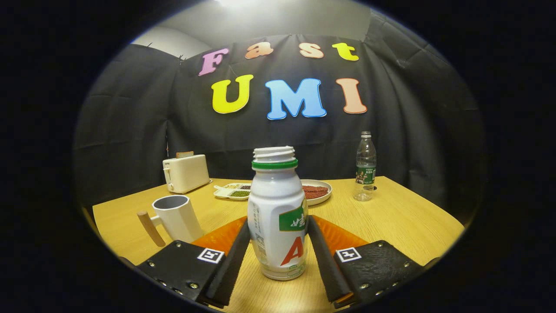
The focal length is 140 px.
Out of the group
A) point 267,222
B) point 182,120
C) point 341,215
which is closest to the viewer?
point 267,222

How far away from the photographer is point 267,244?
0.343 ft

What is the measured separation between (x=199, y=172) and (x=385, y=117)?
1.141 metres

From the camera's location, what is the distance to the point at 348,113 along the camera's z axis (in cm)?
74.2

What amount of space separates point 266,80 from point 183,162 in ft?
2.456

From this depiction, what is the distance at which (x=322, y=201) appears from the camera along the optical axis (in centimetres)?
38.1

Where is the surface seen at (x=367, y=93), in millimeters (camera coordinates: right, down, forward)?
(555, -505, 695)

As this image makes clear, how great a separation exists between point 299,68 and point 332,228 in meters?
1.001

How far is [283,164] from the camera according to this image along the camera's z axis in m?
0.105

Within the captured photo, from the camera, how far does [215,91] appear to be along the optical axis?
85.9 cm

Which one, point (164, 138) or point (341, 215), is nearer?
point (341, 215)

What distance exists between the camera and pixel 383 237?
0.567 ft

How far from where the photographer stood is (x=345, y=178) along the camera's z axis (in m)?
0.794

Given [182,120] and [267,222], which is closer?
[267,222]

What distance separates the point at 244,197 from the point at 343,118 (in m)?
0.718

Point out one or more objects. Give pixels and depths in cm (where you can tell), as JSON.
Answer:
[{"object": "mug", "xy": [173, 217], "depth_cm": 17.3}, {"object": "uncapped white juice bottle", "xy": [278, 217], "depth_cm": 10.2}, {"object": "table", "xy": [404, 217]}]

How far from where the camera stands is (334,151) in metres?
0.784

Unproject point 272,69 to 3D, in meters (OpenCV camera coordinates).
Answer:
(-0.065, -0.715, 0.772)
